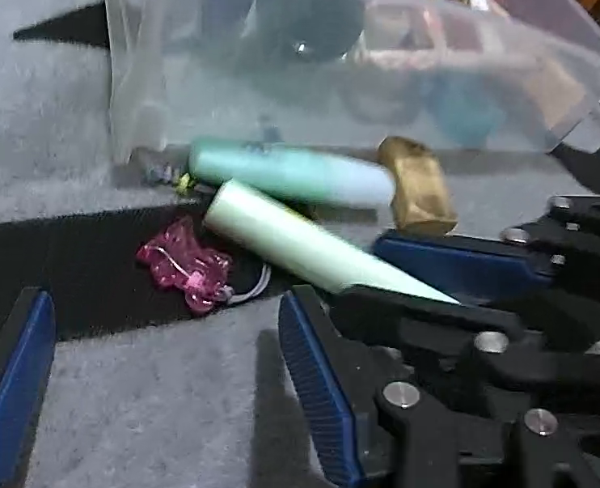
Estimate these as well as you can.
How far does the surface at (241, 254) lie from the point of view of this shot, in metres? Close to 0.149 m.
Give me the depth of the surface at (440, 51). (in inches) Approximately 6.1 in.
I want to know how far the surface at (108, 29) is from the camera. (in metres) 0.166 m, roughly.
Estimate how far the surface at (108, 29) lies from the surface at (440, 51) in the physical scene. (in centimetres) About 12.3 cm apart.
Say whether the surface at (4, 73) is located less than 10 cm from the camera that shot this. No.
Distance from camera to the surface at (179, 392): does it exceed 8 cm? Yes.
